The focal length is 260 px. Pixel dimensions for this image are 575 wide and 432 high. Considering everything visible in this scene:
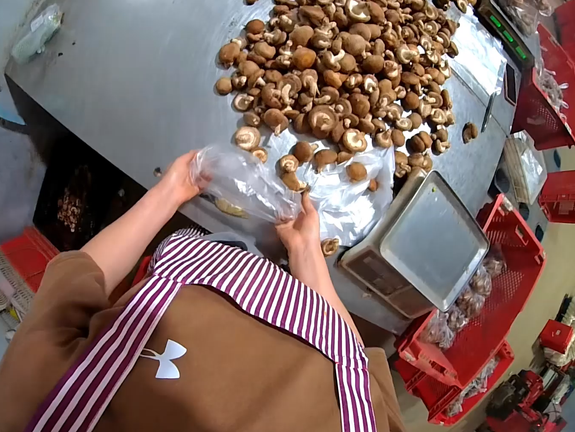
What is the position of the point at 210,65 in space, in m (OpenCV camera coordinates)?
(-0.186, -0.370, 0.548)

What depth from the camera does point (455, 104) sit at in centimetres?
63.2

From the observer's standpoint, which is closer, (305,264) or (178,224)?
(305,264)

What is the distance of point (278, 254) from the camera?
0.66 metres

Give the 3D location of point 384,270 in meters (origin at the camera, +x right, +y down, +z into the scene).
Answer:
(0.240, 0.136, 0.608)

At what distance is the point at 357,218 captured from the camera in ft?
2.04

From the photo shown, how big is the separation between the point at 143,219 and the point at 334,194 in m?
0.41

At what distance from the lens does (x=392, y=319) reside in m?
0.70

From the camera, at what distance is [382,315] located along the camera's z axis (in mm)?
695

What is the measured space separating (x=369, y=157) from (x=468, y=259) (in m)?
0.40

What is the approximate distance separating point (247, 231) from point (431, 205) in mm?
448

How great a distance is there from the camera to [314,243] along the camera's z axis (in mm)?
494

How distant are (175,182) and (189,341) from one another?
33.2 cm

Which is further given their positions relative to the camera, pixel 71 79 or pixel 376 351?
pixel 71 79

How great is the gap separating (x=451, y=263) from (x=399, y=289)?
15.8cm

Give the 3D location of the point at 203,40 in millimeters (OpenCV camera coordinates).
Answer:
(-209, -445, 533)

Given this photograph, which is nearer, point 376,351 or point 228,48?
point 376,351

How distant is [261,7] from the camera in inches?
20.67

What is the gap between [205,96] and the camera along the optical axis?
55.9cm

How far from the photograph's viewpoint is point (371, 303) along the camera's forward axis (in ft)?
2.25

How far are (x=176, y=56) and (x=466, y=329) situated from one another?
6.261 feet

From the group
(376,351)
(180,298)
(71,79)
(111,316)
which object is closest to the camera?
(111,316)

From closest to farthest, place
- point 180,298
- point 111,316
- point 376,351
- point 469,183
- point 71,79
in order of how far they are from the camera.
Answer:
point 111,316 → point 180,298 → point 376,351 → point 71,79 → point 469,183
